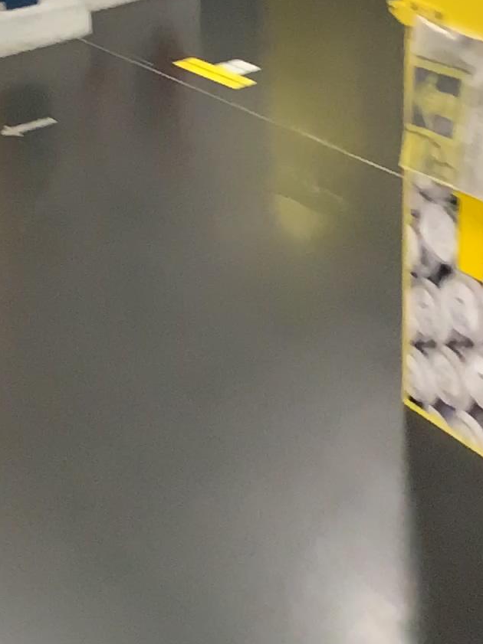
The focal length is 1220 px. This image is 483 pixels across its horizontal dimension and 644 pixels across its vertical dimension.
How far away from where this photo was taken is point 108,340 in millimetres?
2850

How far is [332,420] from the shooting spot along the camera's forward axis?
255cm

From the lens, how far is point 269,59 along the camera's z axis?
453cm

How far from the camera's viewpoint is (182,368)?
2.73 meters

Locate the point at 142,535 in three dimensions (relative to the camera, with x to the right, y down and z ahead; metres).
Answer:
(-0.18, 0.38, 2.24)

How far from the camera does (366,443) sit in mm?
2479

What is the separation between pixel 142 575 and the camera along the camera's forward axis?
2.15 meters

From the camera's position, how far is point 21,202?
353 centimetres

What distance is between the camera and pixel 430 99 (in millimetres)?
2185

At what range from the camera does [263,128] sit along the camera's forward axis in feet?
12.9

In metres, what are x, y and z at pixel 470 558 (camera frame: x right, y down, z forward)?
(0.39, 0.40, 2.18)

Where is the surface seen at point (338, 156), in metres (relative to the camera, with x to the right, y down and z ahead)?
(0.30, -0.50, 3.71)
